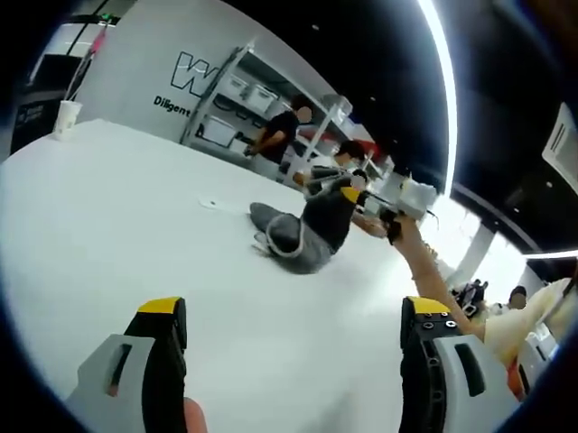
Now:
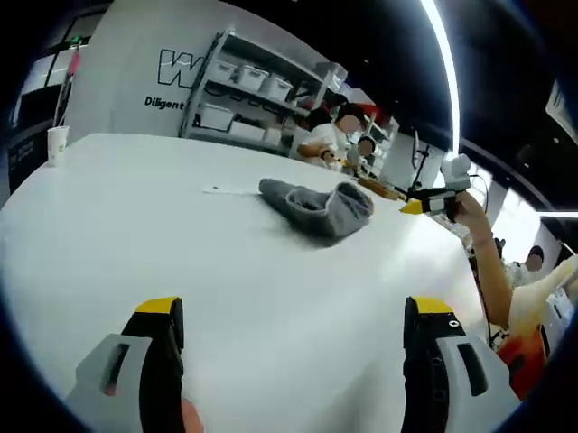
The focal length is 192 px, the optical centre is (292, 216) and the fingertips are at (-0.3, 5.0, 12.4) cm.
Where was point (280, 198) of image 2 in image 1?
[267, 221]
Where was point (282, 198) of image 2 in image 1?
[268, 221]
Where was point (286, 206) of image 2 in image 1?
[271, 229]
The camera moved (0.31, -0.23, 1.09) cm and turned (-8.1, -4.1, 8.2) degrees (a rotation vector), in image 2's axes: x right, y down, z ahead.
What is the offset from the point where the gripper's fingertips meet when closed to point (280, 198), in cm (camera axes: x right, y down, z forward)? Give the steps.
Same point in image 1: (267, 221)
Lens distortion: small
With the camera's turn undone = (267, 221) rotated by (8.1, 4.1, -8.2) degrees = (280, 196)
Parallax in y = 196 - 198 = -2 px, too small to triangulate
Depth: about 34.0 cm
Right of the camera = (x - centre x) * depth / focal length = (280 - 292) * 34.0 / 192 = -2.1 cm
Down from the camera = (y - centre y) * depth / focal length = (198 - 216) * 34.0 / 192 = -3.2 cm
Offset = (right, down, depth) - fingertips = (-2.1, -3.2, 34.0) - (-0.3, 5.0, 12.4) = (-1.8, -8.2, 21.6) cm
Between the fingers? no
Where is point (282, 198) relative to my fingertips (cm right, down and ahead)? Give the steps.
Same point in image 1: (268, 221)
Lens distortion: small
With the camera's turn undone = (268, 221) rotated by (8.1, 4.1, -8.2) degrees = (281, 196)
Parallax in y = 196 - 198 = -2 px, too small to triangulate
Depth: about 33.8 cm
Right of the camera = (x - centre x) * depth / focal length = (282 - 292) * 33.8 / 192 = -1.8 cm
Down from the camera = (y - centre y) * depth / focal length = (198 - 216) * 33.8 / 192 = -3.2 cm
Offset = (right, down, depth) - fingertips = (-1.8, -3.2, 33.8) - (-0.3, 5.0, 12.4) = (-1.5, -8.2, 21.4) cm
Between the fingers? no
